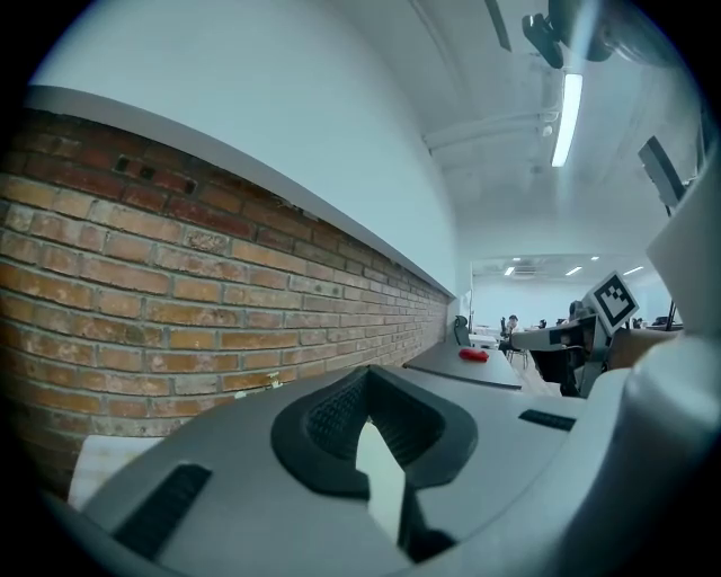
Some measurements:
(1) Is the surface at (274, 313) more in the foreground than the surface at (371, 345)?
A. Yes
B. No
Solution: A. Yes
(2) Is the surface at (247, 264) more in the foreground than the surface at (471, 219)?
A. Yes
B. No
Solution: A. Yes
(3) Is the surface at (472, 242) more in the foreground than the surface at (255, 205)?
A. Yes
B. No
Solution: B. No
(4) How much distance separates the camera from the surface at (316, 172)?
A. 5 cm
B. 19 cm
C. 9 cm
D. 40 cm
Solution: D. 40 cm
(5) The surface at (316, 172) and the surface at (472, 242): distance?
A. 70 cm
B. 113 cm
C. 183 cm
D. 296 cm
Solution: D. 296 cm
